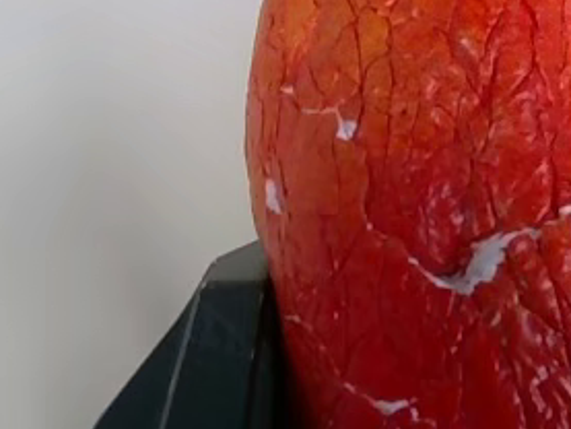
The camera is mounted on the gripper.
- depth reading for the fruit at (x=454, y=217): 6.2 cm
- Distance (point (x=493, y=104), the fruit at (x=454, y=217)): 1.0 cm
- range to point (x=394, y=341): 6.3 cm
- point (x=493, y=104) depth value: 6.4 cm
- point (x=306, y=77) distance from lens: 7.1 cm
- point (x=337, y=58) z-depth: 6.9 cm
- point (x=380, y=302) camera range: 6.3 cm
